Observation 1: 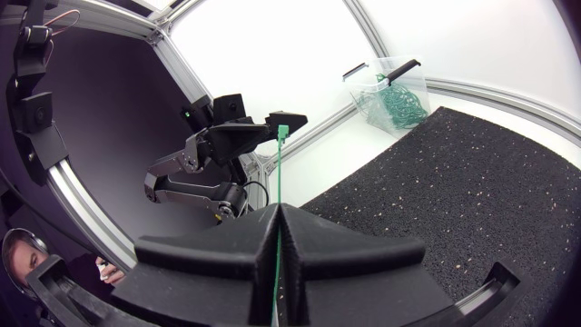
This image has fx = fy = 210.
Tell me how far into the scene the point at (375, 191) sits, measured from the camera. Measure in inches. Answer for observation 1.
15.7
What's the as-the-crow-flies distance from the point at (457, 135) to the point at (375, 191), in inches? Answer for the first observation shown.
9.5
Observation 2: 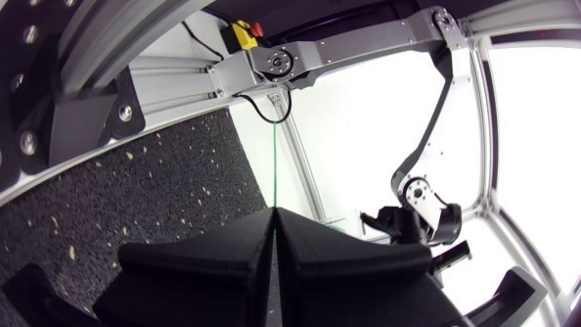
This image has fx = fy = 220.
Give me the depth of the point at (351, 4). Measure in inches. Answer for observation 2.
84.8
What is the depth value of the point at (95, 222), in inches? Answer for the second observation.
4.6
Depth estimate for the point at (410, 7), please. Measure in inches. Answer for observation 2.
80.3
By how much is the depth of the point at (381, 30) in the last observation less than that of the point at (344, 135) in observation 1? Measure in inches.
18.1
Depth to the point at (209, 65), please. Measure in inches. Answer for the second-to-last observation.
28.7
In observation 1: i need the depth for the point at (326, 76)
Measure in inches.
30.9
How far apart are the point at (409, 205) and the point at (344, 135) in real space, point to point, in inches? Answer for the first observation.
17.3
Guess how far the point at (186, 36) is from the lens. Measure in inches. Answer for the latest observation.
12.3
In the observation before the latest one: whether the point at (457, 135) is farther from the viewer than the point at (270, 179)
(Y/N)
N
